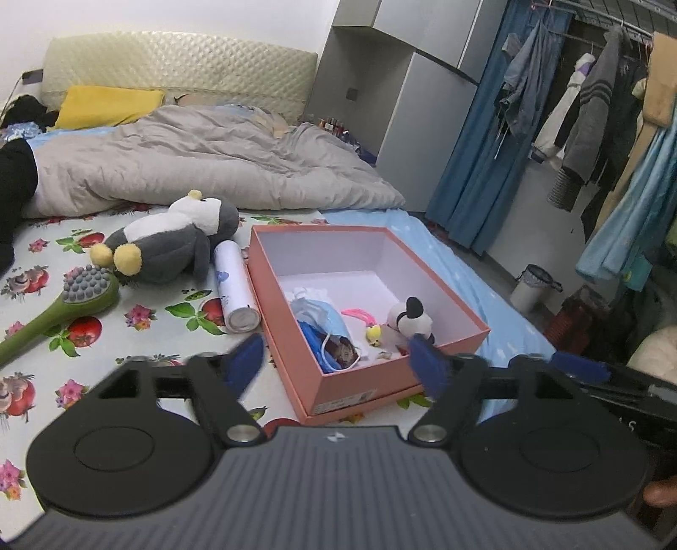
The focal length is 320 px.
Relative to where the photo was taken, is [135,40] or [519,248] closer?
[135,40]

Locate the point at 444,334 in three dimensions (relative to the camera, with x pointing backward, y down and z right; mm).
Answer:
(-560, 130, 200)

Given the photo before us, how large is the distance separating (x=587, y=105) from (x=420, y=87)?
128.3cm

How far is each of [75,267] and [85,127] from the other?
1266mm

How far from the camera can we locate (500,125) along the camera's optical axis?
5.509 ft

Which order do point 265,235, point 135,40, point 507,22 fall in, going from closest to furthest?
point 265,235, point 135,40, point 507,22

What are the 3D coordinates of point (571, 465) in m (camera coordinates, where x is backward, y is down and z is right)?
(-0.040, 0.040, 0.046)

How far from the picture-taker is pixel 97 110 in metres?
1.170

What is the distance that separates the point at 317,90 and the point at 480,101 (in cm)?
126.8

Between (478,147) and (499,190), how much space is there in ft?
1.271

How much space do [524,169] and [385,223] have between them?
67.16 inches

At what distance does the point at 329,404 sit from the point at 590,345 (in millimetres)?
1612

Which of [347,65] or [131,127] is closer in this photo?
[131,127]

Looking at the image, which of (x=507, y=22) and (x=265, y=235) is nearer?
(x=265, y=235)

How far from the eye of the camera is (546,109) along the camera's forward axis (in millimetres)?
1497

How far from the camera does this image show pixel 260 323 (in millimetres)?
520

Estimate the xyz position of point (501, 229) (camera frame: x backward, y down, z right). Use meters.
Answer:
(-2.285, -0.290, 1.312)

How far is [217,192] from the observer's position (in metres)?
0.754

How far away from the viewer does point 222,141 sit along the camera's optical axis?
39.85 inches

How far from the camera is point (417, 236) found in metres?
1.013

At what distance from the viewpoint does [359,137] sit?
7.225 ft

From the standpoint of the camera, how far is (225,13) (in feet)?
4.618

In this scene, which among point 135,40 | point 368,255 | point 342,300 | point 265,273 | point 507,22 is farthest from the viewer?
point 507,22
